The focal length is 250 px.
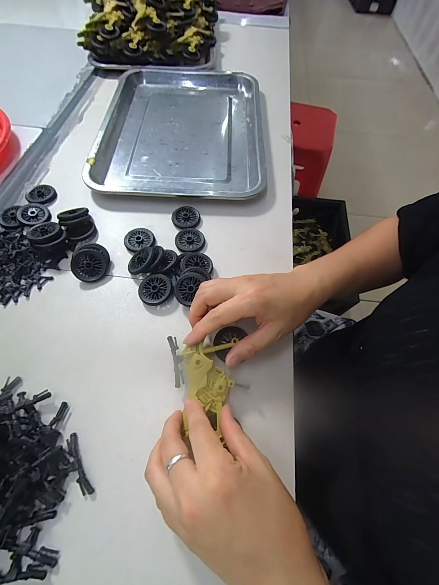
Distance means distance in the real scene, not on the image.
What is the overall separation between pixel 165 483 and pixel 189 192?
0.320 meters

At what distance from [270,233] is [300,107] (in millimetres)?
969

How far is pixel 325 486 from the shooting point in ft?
1.118

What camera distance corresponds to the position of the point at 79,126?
0.449 metres

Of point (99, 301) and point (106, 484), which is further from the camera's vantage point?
point (99, 301)

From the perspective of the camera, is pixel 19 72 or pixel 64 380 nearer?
pixel 64 380

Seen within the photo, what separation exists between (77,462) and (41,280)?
20.2cm

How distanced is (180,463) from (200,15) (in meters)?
0.864

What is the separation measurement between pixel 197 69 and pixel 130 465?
0.685m

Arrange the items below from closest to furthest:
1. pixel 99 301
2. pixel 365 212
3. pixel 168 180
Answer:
1. pixel 99 301
2. pixel 168 180
3. pixel 365 212

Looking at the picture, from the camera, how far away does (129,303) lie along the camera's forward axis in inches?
11.44

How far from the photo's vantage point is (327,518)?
1.059 ft

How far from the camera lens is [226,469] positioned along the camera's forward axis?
0.151 meters

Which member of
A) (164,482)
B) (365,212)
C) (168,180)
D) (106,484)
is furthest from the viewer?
(365,212)

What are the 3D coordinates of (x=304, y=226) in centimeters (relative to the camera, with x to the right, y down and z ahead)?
(35.5, -27.6, 105.4)

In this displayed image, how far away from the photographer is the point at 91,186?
13.74 inches

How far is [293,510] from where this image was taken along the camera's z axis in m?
0.155

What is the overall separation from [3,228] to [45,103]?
1.045ft

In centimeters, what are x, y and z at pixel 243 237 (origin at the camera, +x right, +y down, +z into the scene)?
(3.3, -7.4, 34.0)

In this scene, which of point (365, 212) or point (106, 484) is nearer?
point (106, 484)

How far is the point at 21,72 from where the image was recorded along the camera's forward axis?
52.1 centimetres

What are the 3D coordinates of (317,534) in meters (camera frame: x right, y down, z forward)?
(0.123, 0.304, 0.316)

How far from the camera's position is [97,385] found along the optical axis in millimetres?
248
